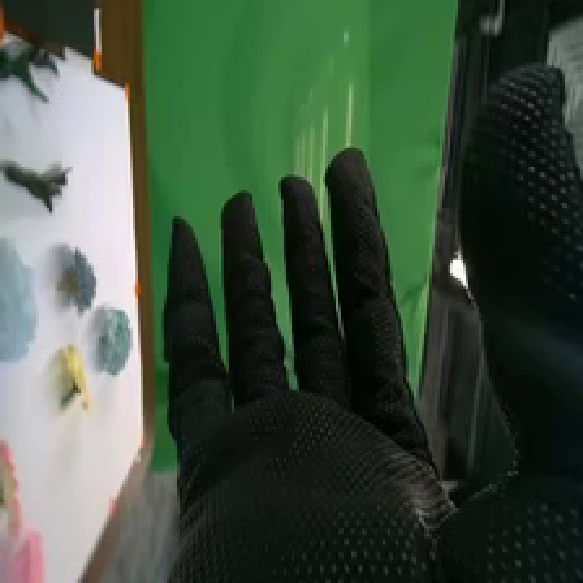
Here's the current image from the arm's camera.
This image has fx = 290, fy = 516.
Depth of the blue flower at x=79, y=279 from the viewer in cm?

28.8 centimetres

Depth of pixel x=105, y=383 from the viewer in cm?

35.9 centimetres

Depth of the yellow flower at x=74, y=376 from the viewer in cm?

29.4 centimetres

